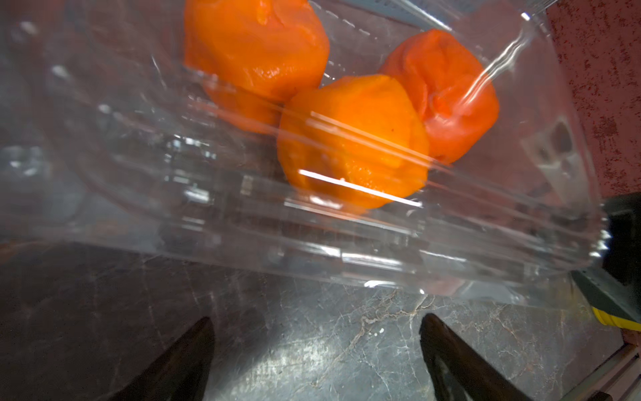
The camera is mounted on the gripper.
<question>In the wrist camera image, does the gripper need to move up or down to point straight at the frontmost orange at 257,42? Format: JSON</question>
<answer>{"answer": "up"}</answer>
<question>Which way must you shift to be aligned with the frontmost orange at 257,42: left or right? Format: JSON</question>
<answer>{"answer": "left"}</answer>
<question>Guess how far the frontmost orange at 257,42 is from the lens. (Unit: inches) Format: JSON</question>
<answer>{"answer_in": 4.3}</answer>
